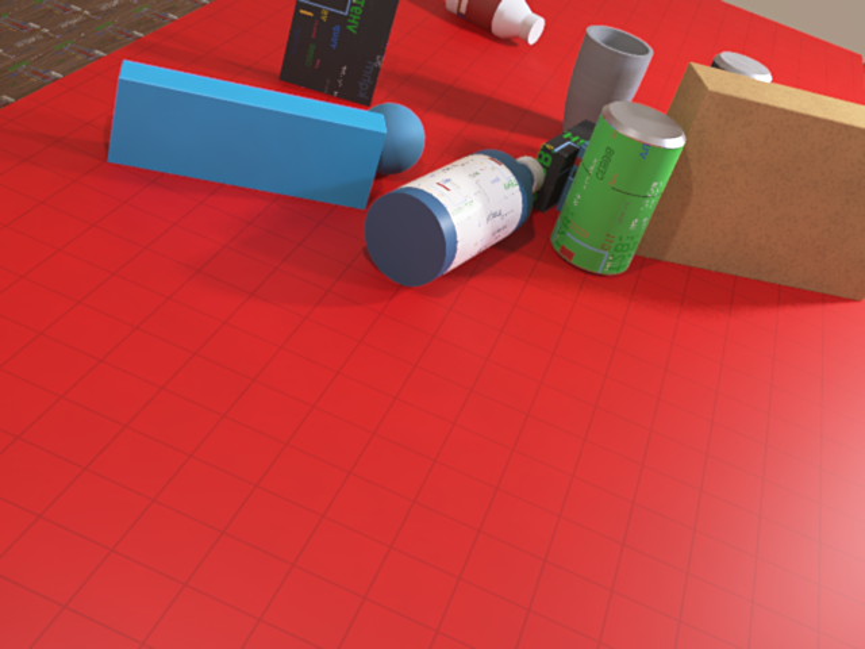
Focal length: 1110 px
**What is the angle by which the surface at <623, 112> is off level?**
0°.

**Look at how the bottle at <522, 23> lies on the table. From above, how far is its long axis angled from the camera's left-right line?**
34°.

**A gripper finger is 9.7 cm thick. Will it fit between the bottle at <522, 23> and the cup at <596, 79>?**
Yes.

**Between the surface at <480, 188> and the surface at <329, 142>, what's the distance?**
11.7 cm.

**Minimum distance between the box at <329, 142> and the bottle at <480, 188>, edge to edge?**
3.5 cm.

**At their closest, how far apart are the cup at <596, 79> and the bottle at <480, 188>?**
17.0 cm.

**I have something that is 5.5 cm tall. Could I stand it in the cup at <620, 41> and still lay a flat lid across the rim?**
Yes.

